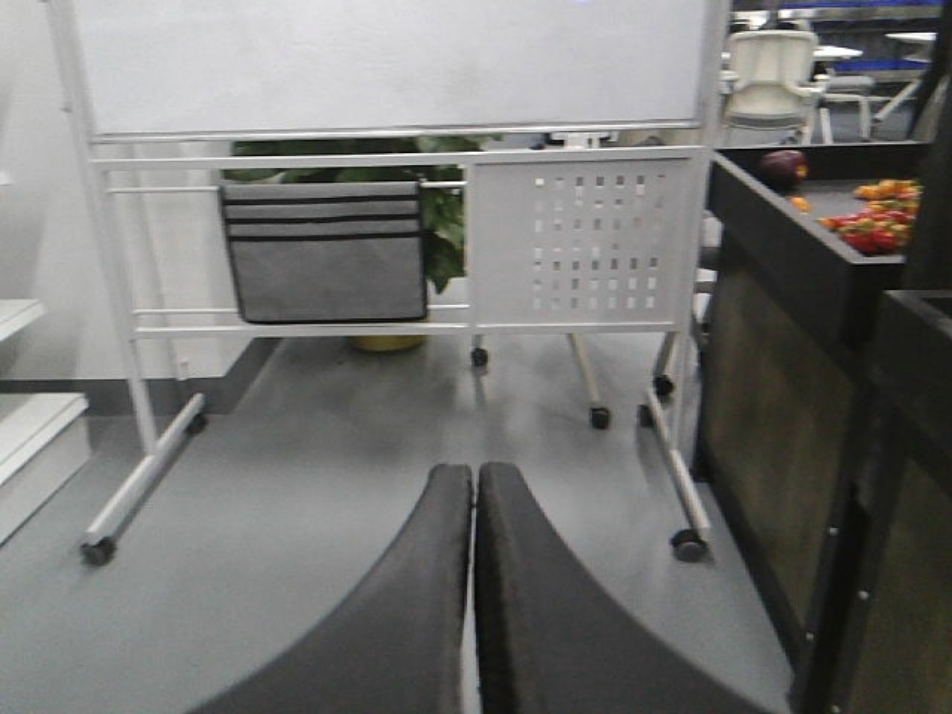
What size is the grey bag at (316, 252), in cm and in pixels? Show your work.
Actual size ≈ 39.8 cm
Opposite edges: (229, 254), (421, 250)
Apparent size = √((421 − 229)² + (254 − 250)²) = 192 px
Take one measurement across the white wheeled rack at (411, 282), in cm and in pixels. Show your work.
Actual size ≈ 122.0 cm
Opposite edges: (108, 281), (692, 284)
Apparent size = √((692 − 108)² + (284 − 281)²) = 584 px
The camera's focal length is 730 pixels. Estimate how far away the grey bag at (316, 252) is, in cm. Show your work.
Depth = focal length × actual size / apparent size = 730 × 39.8 / 192 = 151.3 cm
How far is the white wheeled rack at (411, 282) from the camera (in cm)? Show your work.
Depth = focal length × actual size / apparent size = 730 × 122.0 / 584 = 152.5 cm
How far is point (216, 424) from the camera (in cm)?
206.5
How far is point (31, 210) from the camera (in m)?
1.908
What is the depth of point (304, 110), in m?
1.422
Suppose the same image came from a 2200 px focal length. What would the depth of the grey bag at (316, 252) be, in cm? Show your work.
Depth = focal length × actual size / apparent size = 2200 × 39.8 / 192 = 456.0 cm
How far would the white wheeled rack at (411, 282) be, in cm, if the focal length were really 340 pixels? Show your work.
Depth = focal length × actual size / apparent size = 340 × 122.0 / 584 = 71.0 cm
